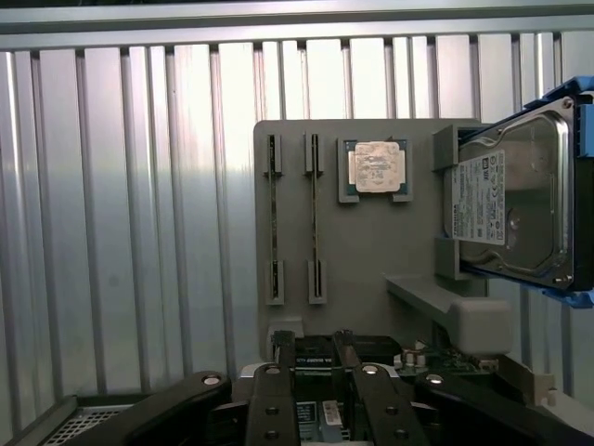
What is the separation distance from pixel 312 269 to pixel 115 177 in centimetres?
19.5

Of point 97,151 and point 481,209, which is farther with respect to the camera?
point 97,151

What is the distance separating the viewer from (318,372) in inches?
9.93

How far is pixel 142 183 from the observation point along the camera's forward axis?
32.8cm

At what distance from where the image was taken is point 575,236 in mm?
183

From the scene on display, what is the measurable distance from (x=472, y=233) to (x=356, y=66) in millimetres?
180

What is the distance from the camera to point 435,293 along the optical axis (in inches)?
10.32

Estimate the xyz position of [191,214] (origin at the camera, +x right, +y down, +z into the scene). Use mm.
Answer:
(-94, -12, 329)

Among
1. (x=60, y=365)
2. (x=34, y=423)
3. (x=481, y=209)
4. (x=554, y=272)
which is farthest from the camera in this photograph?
(x=60, y=365)

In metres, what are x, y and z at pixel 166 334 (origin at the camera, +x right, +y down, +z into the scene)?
(-0.117, 0.097, 0.330)

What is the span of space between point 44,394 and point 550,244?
16.24 inches

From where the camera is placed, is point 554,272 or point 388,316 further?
point 388,316

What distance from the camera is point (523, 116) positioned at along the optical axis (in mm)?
216

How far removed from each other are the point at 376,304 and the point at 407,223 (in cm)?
7.7

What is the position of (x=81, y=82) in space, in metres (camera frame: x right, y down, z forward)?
(-0.194, -0.131, 0.326)

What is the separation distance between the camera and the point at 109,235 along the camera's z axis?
32.7 centimetres

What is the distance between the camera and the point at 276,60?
329 millimetres

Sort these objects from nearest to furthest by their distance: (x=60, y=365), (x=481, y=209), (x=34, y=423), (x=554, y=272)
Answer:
(x=554, y=272) → (x=481, y=209) → (x=34, y=423) → (x=60, y=365)

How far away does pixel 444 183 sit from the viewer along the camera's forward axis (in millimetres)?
319

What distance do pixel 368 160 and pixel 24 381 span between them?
0.364 meters

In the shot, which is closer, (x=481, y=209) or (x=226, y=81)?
(x=481, y=209)

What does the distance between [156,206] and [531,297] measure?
0.359m

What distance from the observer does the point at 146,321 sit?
33.0 centimetres
